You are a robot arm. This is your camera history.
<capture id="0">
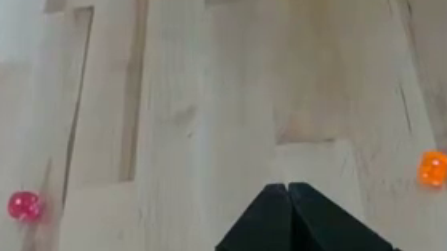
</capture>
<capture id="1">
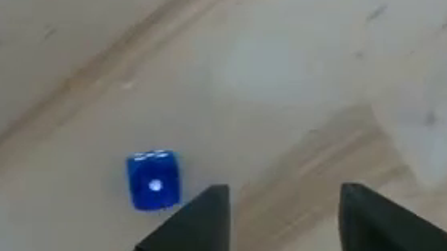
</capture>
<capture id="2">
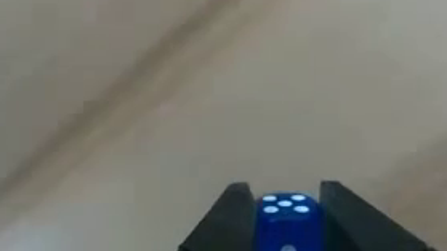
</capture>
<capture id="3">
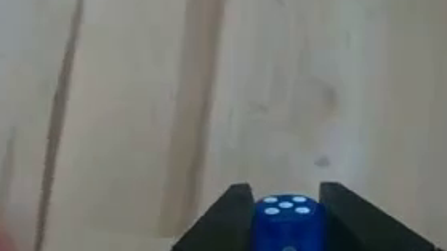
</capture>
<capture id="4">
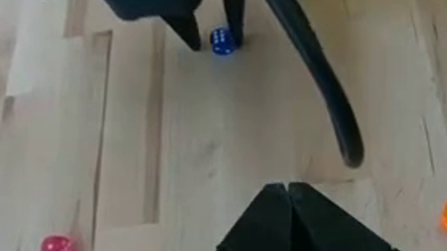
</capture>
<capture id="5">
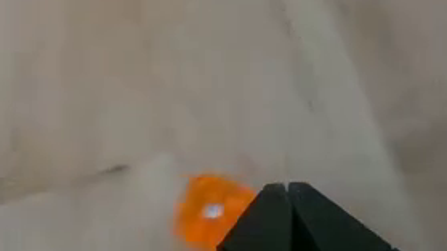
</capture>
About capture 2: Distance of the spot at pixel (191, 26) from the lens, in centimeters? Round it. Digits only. 11
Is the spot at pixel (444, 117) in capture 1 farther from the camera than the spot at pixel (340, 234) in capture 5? yes
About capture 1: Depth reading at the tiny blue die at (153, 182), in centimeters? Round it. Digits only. 14
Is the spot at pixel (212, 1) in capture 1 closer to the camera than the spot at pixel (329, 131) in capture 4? yes
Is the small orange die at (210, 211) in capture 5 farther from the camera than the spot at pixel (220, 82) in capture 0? no
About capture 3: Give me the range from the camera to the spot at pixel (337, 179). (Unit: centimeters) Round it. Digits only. 15
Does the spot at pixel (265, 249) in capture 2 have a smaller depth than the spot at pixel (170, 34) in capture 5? yes
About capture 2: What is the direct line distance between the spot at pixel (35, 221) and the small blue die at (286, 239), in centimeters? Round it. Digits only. 6
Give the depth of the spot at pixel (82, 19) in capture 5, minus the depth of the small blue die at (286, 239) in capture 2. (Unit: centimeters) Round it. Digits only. 3
